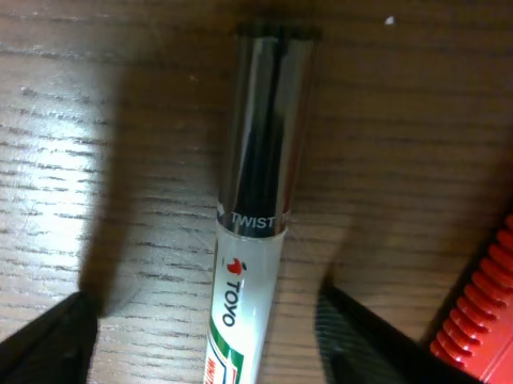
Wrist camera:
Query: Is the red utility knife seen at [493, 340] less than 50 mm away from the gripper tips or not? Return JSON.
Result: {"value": false}
